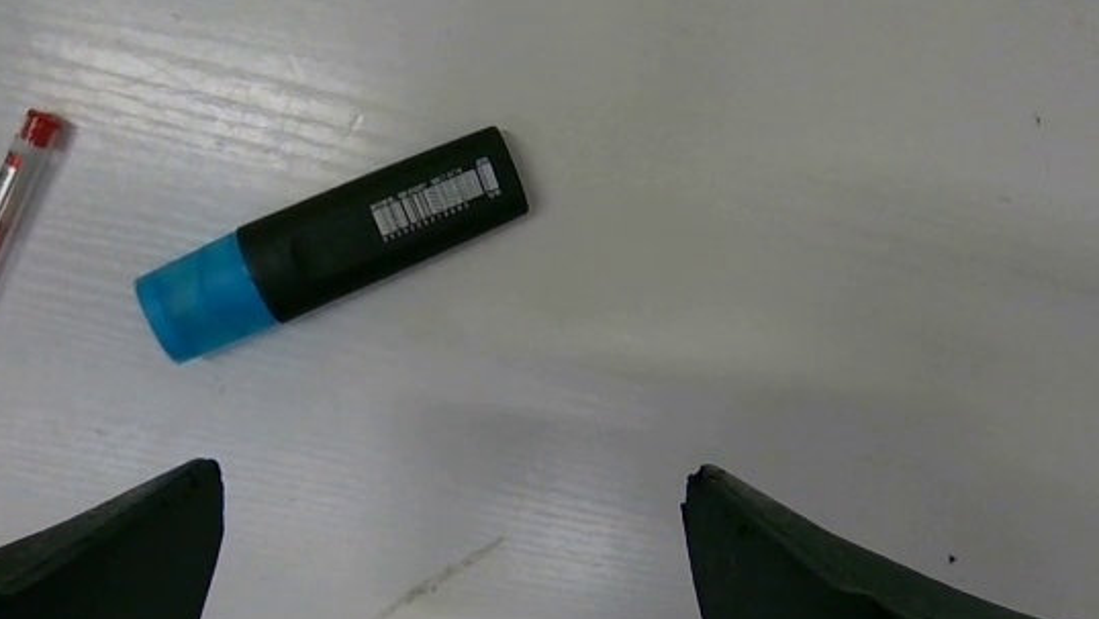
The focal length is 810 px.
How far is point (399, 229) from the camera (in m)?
0.205
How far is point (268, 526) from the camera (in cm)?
24.0
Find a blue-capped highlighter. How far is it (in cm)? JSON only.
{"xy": [370, 229], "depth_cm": 20.5}
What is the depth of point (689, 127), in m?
0.208
